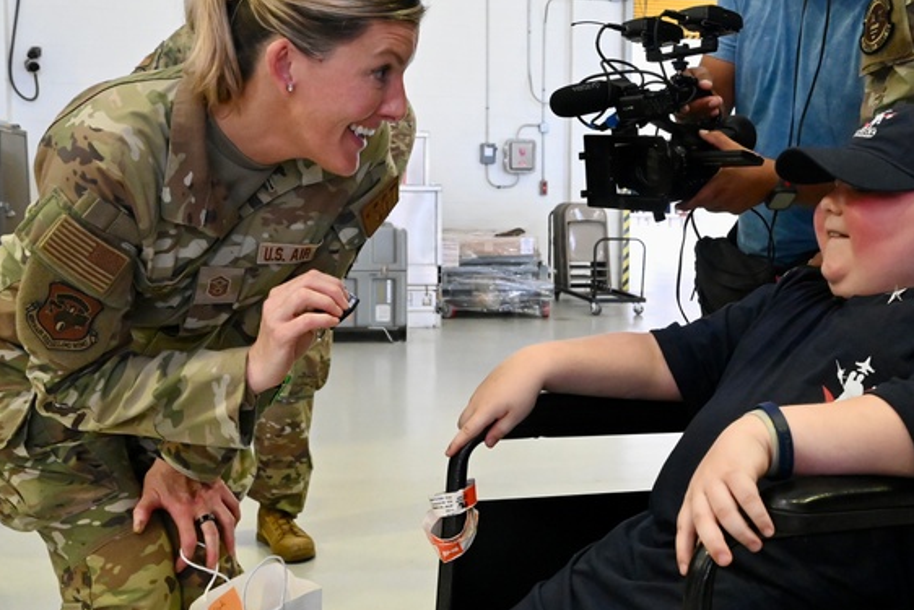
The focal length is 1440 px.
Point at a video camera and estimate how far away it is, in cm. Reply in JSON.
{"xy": [656, 106], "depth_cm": 206.2}
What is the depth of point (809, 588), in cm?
141.5
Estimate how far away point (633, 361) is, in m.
1.69
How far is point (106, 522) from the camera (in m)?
1.77
